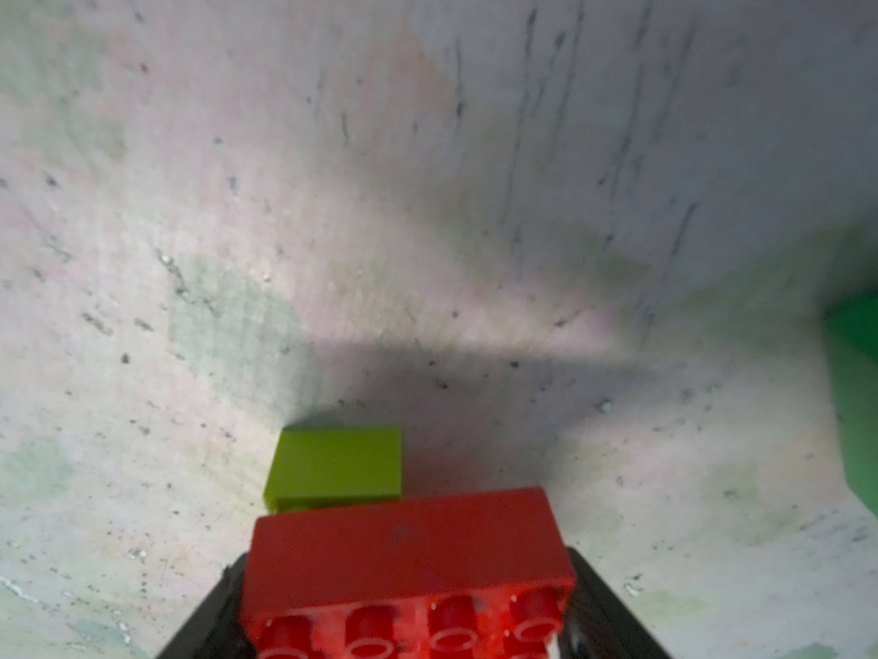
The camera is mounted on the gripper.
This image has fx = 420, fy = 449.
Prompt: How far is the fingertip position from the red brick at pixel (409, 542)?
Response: My estimate: 0.020 m.

